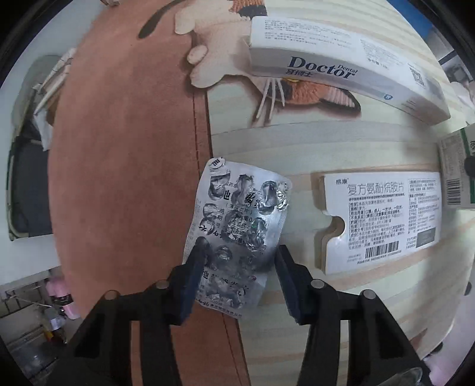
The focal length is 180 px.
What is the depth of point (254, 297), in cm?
12.5
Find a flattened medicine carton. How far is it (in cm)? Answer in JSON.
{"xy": [379, 219], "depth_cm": 10.9}
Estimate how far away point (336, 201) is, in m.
0.115
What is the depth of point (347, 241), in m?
0.113
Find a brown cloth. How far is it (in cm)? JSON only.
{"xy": [128, 178], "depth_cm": 14.7}
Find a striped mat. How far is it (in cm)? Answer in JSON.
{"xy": [297, 148], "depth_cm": 12.8}
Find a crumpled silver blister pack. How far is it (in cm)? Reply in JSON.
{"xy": [240, 207], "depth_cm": 12.4}
